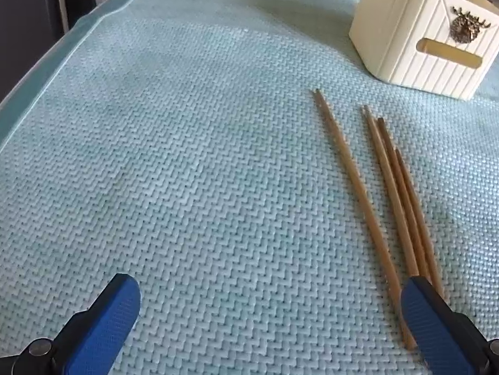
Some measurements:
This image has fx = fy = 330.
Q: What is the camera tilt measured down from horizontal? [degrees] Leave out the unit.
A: 53
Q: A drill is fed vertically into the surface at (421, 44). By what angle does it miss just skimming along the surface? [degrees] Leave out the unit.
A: 1
